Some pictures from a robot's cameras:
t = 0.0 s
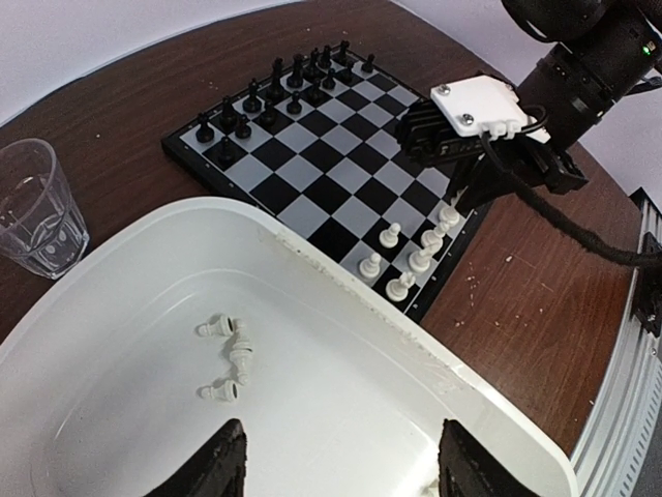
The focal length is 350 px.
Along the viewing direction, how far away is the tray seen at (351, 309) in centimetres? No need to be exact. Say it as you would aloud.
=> twenty centimetres
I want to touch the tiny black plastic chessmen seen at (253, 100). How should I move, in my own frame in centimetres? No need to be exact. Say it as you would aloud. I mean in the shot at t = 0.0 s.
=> left by nine centimetres, up by ten centimetres and forward by twenty-nine centimetres
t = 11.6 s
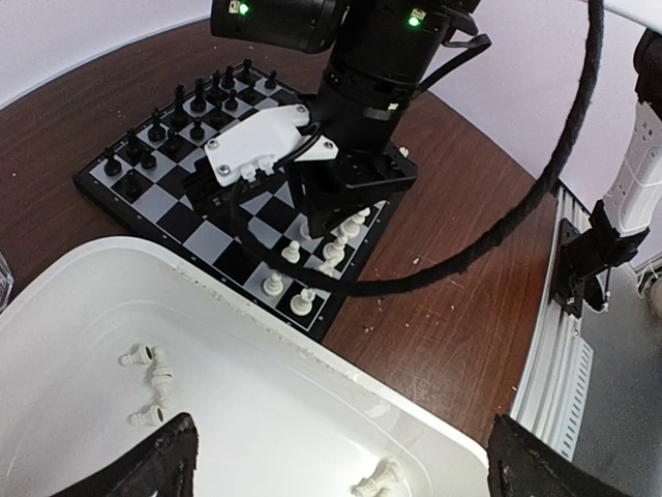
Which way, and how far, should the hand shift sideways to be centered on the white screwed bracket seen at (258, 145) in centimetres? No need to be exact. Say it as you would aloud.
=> left by five centimetres
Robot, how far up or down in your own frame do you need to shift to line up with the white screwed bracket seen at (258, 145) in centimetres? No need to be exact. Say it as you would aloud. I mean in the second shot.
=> up by seven centimetres
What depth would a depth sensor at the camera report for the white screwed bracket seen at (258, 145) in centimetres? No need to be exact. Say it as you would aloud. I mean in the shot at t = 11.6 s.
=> nineteen centimetres
